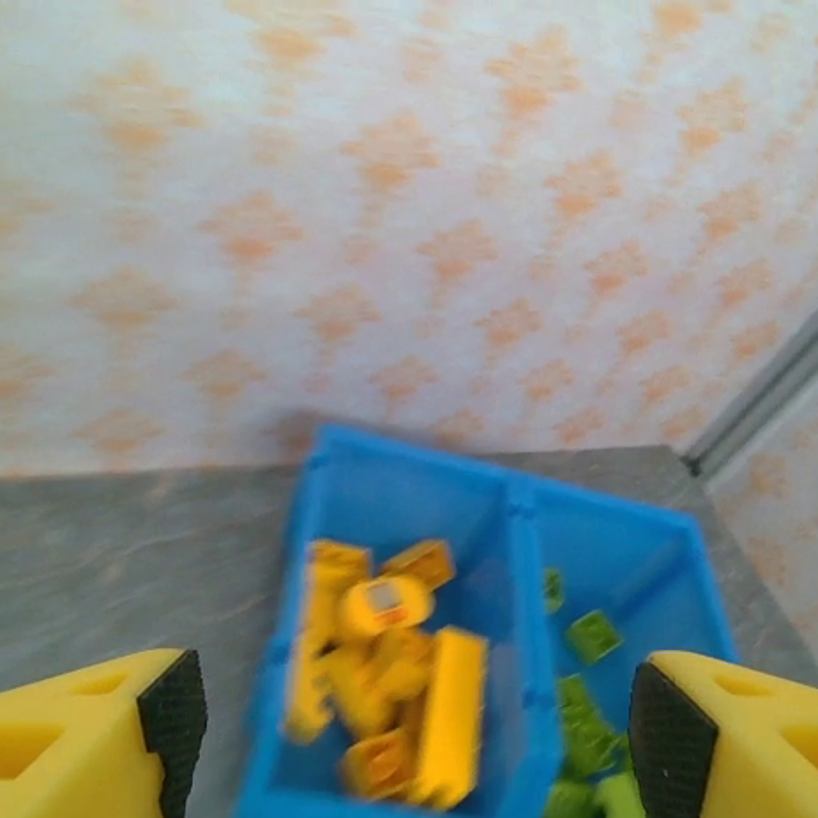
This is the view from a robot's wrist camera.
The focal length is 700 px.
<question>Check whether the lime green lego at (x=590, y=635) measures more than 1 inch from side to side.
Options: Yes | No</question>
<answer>Yes</answer>
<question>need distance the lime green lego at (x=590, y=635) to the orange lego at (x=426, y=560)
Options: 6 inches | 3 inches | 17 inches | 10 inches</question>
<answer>6 inches</answer>
